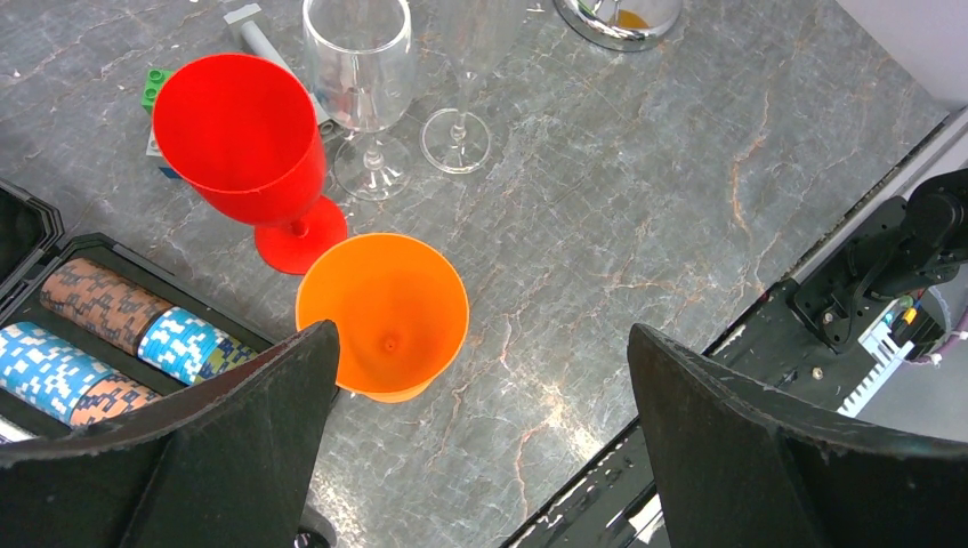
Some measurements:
Input: Which side edge of the frame is the grey peg at pixel (243,29) closest to: left or right?
Output: left
Input: In a Cartesian frame with y pointing up over the image, would subtracting the y of the red plastic goblet at pixel (236,131) from the y of the grey peg at pixel (243,29) give a negative or positive number?
Output: positive
Input: Does hugging the left side of the frame give less or more clearance from the grey peg at pixel (243,29) than hugging the right side?
Output: less
Input: If this image were split down the middle into two tiles, which tile would lack the red plastic goblet at pixel (236,131), right or left?
Output: right
